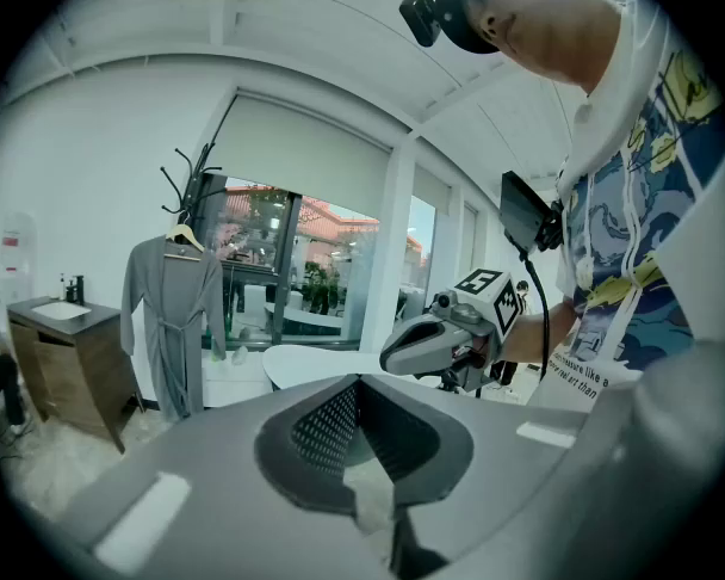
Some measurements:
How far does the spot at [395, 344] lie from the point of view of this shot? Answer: That's 21 cm.
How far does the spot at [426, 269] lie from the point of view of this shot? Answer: That's 226 cm.
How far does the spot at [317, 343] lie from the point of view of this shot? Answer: That's 167 cm.
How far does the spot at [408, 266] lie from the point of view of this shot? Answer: That's 209 cm.
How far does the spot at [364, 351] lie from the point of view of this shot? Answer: That's 167 cm.
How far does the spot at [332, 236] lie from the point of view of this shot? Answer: That's 155 cm.
